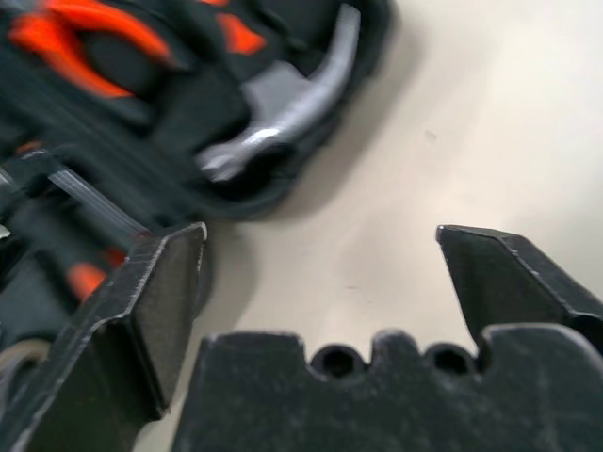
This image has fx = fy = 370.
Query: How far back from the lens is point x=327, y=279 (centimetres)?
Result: Estimated at 16.9 cm.
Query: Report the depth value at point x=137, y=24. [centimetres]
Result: 18.0 cm or so.
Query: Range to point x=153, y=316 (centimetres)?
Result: Looks like 6.4 cm.
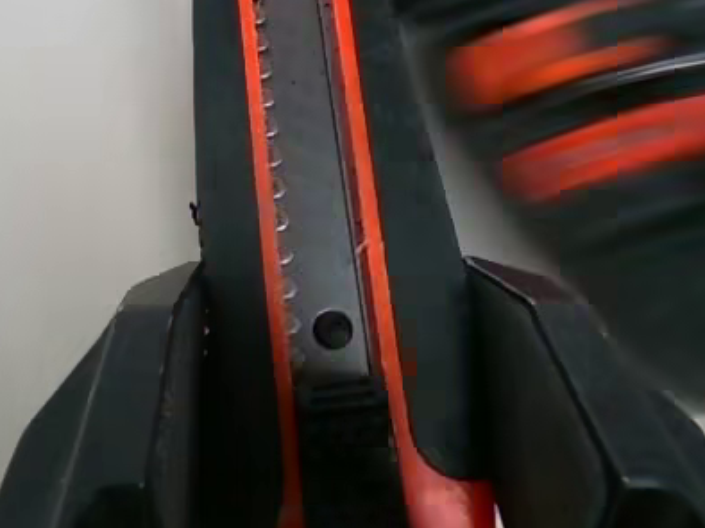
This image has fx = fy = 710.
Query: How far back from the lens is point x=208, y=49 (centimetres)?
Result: Estimated at 10.5 cm.
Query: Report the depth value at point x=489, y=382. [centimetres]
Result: 8.3 cm or so.
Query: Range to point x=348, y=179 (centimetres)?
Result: Looks like 9.6 cm.
